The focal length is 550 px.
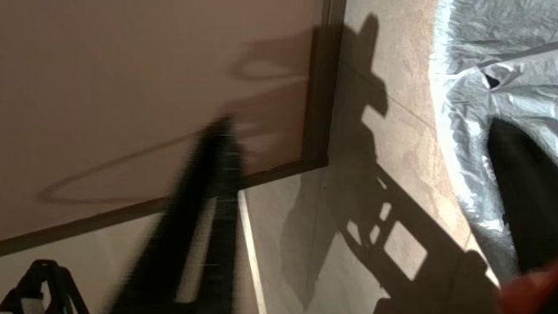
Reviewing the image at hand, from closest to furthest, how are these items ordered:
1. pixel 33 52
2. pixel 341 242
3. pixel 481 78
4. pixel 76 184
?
pixel 481 78
pixel 33 52
pixel 76 184
pixel 341 242

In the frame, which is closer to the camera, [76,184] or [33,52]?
[33,52]

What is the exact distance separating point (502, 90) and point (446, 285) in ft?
1.69

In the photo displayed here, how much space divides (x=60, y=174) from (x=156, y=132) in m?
0.13

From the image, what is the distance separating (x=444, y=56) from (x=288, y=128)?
24.14 inches

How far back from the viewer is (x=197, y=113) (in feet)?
2.51

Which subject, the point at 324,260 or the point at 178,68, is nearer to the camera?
the point at 178,68

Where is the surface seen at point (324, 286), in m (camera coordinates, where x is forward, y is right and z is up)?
(1.017, 0.085, -0.240)

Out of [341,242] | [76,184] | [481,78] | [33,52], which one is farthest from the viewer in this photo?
[341,242]

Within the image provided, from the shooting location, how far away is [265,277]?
124.4cm

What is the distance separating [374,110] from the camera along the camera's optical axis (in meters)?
0.78

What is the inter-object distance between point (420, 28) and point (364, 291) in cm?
44.8

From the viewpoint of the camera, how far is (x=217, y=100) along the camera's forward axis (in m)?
0.77

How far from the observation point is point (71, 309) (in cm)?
53.5

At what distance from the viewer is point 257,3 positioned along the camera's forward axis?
0.72m

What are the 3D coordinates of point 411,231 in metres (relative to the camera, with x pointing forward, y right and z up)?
(0.757, 0.185, -0.105)

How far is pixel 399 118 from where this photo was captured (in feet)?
2.40

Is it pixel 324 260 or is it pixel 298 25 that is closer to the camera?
pixel 298 25

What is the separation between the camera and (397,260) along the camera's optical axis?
798 mm

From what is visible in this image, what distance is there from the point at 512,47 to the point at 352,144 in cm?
60.0

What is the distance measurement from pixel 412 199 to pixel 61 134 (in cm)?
45.6

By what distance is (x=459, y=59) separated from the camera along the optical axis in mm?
249

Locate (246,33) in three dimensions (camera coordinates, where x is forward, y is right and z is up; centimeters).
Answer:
(73.6, -4.3, 16.4)
